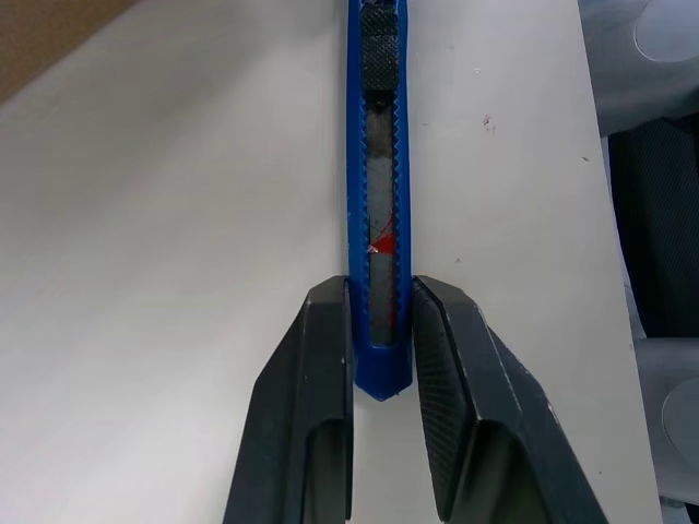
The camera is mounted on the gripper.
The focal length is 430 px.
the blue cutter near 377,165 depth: 9.8 cm
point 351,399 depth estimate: 6.3 cm
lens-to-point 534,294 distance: 10.7 cm
